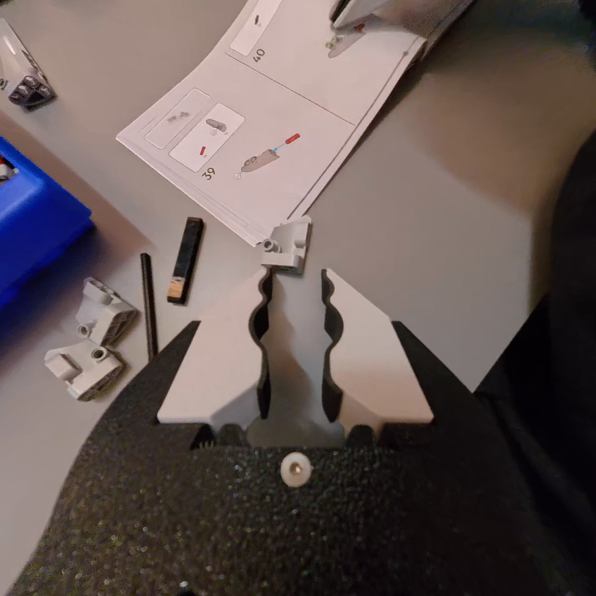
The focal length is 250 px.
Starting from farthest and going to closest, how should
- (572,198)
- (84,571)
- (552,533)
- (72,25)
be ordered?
(72,25), (572,198), (552,533), (84,571)

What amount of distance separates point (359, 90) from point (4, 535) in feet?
1.067

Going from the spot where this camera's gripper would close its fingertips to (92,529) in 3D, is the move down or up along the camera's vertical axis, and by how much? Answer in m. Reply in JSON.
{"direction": "down", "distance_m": 0.055}

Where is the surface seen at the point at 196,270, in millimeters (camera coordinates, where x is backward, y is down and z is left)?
(-154, -17, 63)

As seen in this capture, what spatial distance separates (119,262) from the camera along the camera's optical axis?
0.154 meters

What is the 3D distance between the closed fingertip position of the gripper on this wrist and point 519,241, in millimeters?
146

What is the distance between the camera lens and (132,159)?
0.555 ft

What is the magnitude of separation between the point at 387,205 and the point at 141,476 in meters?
0.177

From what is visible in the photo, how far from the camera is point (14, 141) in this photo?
16.9 cm

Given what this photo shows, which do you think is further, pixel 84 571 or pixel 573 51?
pixel 573 51

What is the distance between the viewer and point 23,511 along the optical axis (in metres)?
0.125

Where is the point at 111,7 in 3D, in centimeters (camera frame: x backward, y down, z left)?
(-19.6, -22.8, 14.6)

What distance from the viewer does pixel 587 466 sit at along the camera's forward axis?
114mm

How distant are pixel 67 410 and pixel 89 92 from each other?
0.703 feet

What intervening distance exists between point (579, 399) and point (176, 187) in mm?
251

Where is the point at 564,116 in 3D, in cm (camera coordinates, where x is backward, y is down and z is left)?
(-18.4, -13.4, -19.6)

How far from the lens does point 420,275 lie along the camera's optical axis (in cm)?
15.7

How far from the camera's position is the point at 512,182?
0.563ft

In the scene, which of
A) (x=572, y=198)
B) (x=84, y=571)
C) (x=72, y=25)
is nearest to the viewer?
(x=84, y=571)

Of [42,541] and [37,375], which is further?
[37,375]

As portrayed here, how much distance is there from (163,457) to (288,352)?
93mm

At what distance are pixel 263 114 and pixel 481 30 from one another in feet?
0.629

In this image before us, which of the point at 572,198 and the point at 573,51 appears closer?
the point at 572,198

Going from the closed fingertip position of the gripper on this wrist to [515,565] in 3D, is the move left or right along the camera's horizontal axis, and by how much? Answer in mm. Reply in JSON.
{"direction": "right", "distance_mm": 34}

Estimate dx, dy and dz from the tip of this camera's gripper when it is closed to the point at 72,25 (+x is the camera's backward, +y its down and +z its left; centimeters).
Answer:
(-3.9, -19.5, 17.3)

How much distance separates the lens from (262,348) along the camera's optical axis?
0.083 metres

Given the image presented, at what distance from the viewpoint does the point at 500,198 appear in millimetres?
169
